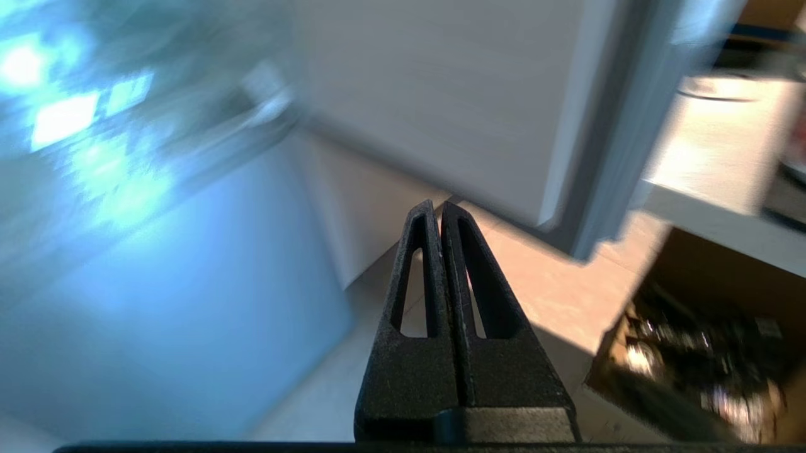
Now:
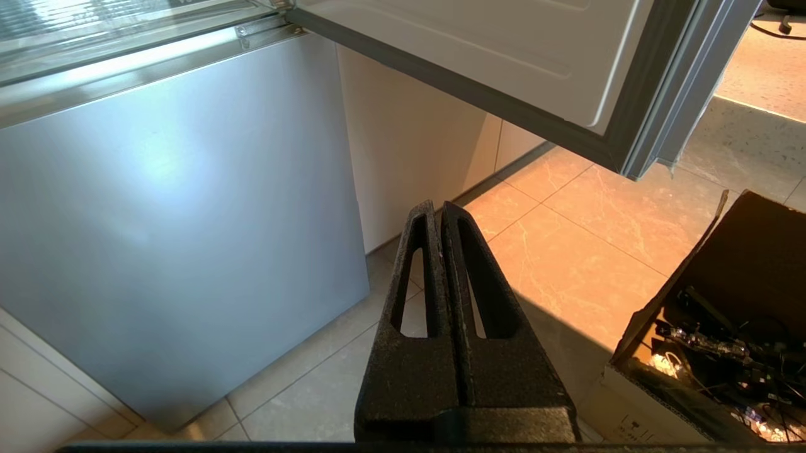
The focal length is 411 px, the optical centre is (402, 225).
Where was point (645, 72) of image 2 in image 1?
[580, 179]
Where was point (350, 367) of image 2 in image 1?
[343, 402]
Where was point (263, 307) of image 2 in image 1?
[250, 360]
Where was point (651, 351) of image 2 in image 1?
[626, 349]
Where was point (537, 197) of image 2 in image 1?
hidden
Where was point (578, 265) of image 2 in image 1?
[550, 271]
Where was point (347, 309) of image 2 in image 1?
[334, 343]
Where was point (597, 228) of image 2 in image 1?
hidden
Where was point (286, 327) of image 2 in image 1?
[275, 373]
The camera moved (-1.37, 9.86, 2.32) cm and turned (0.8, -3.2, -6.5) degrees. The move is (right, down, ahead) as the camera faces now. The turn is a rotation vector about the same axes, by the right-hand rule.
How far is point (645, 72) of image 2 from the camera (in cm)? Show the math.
Same point in image 1: (580, 179)
Lens distortion: small
Without the rotation = (580, 179) rotated by (-0.8, 3.2, 6.5) degrees = (612, 206)
Disparity in y = 206 - 72 = 134 px
Pixels from centre = 206 - 225 = -19 px
Depth = (focal length * move down - pixels from centre * move ahead) / disparity = (411 * 9.86 - (-19) * 2.32) / 134 = (4052.46 - (-44.08)) / 134 = 4096.54 / 134 = 30.6 cm
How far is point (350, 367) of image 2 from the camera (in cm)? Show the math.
Same point in image 1: (343, 402)
Lens distortion: small
Without the rotation = (343, 402) rotated by (-0.8, 3.2, 6.5) degrees = (346, 401)
Disparity in y = 401 - 367 = 34 px
Pixels from centre = 401 - 225 = 176 px
Depth = (focal length * move down - pixels from centre * move ahead) / disparity = (411 * 9.86 - 176 * 2.32) / 34 = (4052.46 - 408.32) / 34 = 3644.14 / 34 = 107.2 cm
